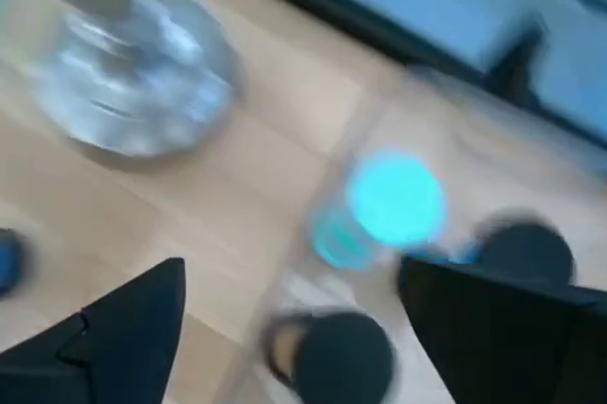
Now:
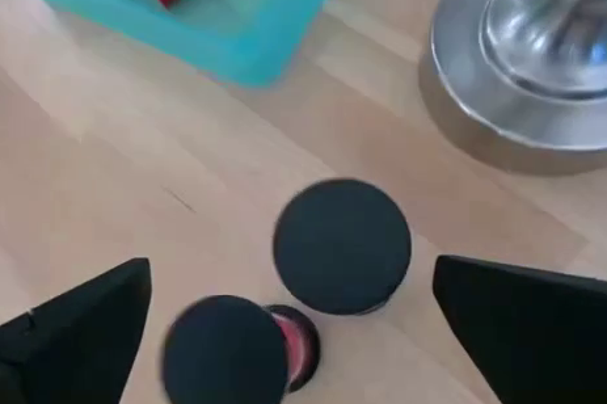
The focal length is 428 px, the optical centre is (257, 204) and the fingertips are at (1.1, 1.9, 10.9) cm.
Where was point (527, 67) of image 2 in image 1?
[101, 96]
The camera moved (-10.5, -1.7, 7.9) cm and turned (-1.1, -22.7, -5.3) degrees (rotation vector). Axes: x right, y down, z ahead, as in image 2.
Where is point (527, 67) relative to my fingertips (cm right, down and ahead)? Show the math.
In image 1: (101, 96)
Lens distortion: small
With the camera's turn undone = (101, 96) rotated by (1.1, 22.7, 5.3) degrees = (287, 88)
Parallax in x = 287 - 527 = -240 px
Pixels from centre = 287 - 257 = 30 px
Depth = (focal length * move right - pixels from centre * move ahead) / parallax = (428 * (-10.5) - 30 * 7.9) / (-240) = (-4494 - 237) / (-240) = -4731 / (-240) = 19.7 cm
Right of the camera ≈ 12.6 cm
Down from the camera ≈ -6.4 cm
From the fingertips = (right, down, depth) - fingertips = (12.6, -6.4, 19.7) - (1.1, 1.9, 10.9) = (11.5, -8.3, 8.8) cm
Would the fingertips close on that exact spot? no
